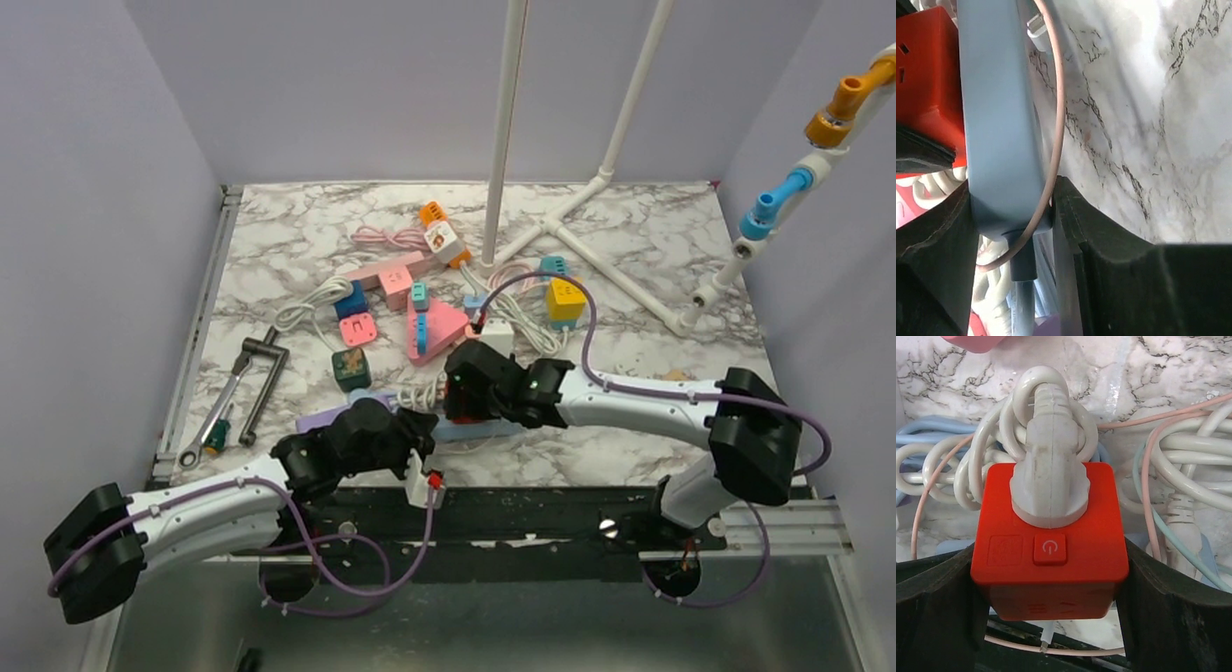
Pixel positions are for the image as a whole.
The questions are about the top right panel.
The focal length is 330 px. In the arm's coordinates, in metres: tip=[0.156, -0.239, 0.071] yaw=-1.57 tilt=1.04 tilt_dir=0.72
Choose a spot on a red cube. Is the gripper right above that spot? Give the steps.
Red cube: at (899, 73)
Going straight down, the gripper lands at: (1100, 164)
Error right in the picture ~ -0.029 m
Error up in the picture ~ 0.050 m
Picture right, in the arm's axes = (cos(yaw), sin(yaw)) = (cos(-1.57), sin(-1.57)) = (0.001, -1.000)
Picture up, in the arm's axes = (-sin(yaw), cos(yaw)) = (1.000, 0.001)
Move = error right * picture right + error up * picture up = -0.029 * (0.001, -1.000) + 0.050 * (1.000, 0.001) = (0.050, 0.029) m
New position = tip + move = (0.156, -0.239) + (0.050, 0.029) = (0.206, -0.210) m
Distance to move = sqrt(0.050**2 + 0.029**2) = 0.058 m
Lined up (within 0.02 m)? 0.058 >= 0.02, so no
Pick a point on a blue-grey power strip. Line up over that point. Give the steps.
Blue-grey power strip: at (995, 107)
Going straight down, the gripper lands at: (1100, 164)
Error right in the picture ~ 0.005 m (measured parallel to the ground, though from here the point appears left of the landing spot)
Error up in the picture ~ 0.036 m
Picture right, in the arm's axes = (cos(yaw), sin(yaw)) = (cos(-1.57), sin(-1.57)) = (0.001, -1.000)
Picture up, in the arm's axes = (-sin(yaw), cos(yaw)) = (1.000, 0.001)
Move = error right * picture right + error up * picture up = 0.005 * (0.001, -1.000) + 0.036 * (1.000, 0.001) = (0.036, -0.005) m
New position = tip + move = (0.156, -0.239) + (0.036, -0.005) = (0.192, -0.244) m
Distance to move = sqrt(0.036**2 + (-0.005)**2) = 0.036 m
Lined up to begin with (within 0.02 m)? 0.036 >= 0.02, so no
